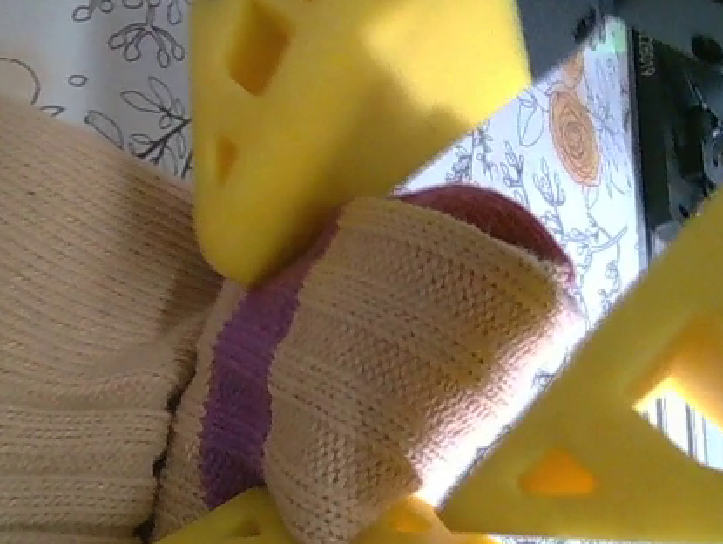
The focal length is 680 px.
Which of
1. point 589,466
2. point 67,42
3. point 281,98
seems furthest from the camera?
point 67,42

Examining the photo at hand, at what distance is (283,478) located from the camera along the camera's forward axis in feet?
0.256

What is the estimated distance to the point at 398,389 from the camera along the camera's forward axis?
78 mm

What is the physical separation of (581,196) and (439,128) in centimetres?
16.4

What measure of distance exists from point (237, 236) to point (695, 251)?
0.053m

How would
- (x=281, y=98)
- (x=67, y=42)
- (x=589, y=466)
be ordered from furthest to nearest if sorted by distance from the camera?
(x=67, y=42), (x=281, y=98), (x=589, y=466)

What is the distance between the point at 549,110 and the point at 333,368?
19.8cm

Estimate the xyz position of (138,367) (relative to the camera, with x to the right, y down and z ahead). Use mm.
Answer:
(-33, 14, 97)

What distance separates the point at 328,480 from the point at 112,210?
0.176 feet

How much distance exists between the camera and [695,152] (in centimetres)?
33.0

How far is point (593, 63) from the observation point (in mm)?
293

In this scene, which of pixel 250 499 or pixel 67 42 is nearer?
pixel 250 499

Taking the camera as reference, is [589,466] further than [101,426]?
No

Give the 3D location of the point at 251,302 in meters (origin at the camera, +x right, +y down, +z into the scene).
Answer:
(-0.015, 0.004, 0.093)

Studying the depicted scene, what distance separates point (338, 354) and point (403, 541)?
0.022 metres

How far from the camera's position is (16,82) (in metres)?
0.106

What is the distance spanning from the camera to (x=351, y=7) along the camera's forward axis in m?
0.077

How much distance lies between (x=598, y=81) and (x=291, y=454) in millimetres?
260

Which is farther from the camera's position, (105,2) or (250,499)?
(105,2)

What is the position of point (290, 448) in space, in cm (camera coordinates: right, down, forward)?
(-0.8, 2.1, 7.9)

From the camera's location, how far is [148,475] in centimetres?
9.2

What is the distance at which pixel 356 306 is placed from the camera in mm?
82

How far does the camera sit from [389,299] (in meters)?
0.081
